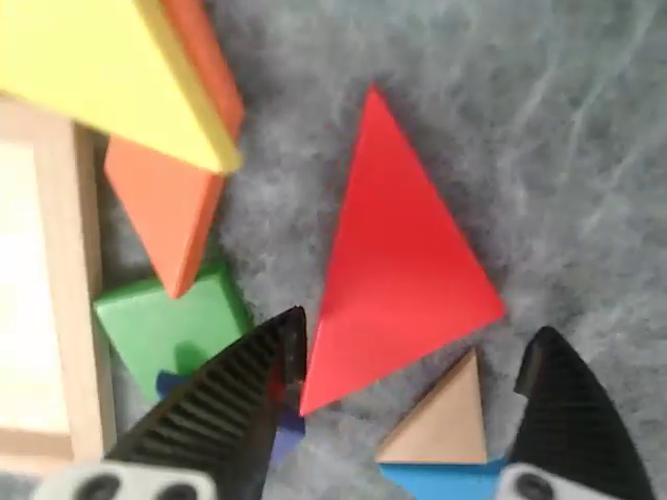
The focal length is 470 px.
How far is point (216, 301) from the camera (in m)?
0.125
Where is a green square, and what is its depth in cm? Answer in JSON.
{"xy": [158, 332], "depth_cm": 12.8}
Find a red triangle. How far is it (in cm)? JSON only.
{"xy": [409, 291], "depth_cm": 11.9}
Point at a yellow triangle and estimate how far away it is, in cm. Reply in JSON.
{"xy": [105, 63], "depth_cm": 9.2}
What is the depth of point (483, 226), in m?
0.121
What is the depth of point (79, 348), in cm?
13.1
